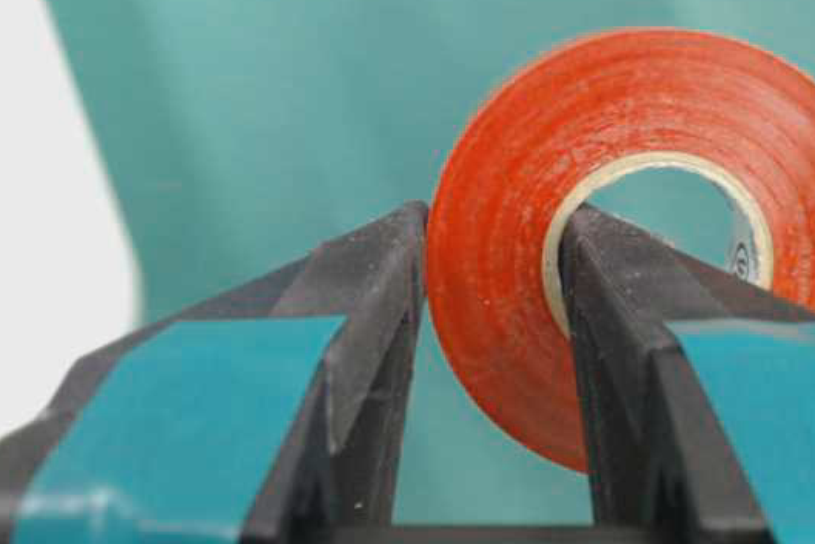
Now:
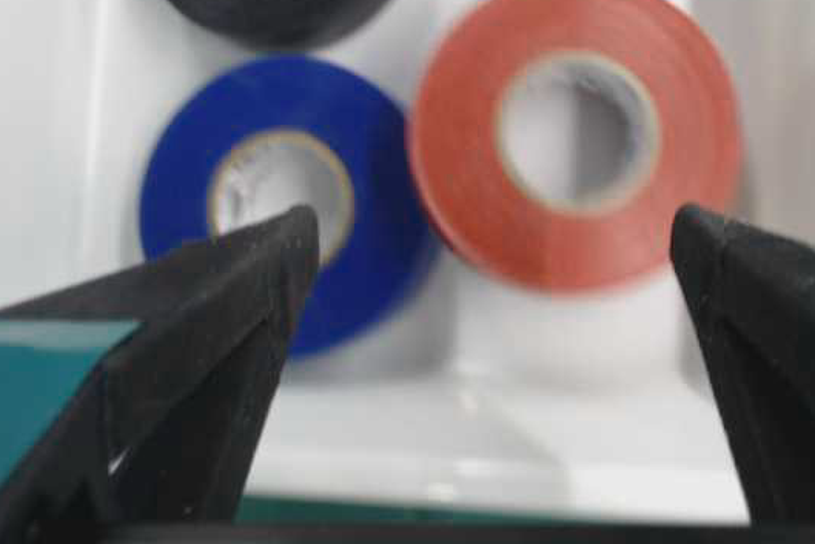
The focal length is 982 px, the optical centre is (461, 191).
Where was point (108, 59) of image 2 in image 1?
out of view
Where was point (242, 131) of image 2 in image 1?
out of view
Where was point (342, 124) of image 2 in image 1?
out of view
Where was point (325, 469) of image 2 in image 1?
out of view
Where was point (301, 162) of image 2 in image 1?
out of view
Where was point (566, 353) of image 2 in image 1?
out of view
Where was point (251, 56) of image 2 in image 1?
out of view
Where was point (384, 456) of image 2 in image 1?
out of view
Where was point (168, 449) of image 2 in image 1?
on the gripper
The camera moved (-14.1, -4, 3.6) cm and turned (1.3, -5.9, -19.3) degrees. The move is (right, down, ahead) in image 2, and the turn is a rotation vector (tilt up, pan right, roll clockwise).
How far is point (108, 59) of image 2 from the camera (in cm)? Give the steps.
Same point in image 1: out of view, so can't triangulate
Depth ≈ 26.9 cm
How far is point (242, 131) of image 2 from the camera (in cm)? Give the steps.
Same point in image 1: out of view, so can't triangulate
Depth ≈ 24.0 cm
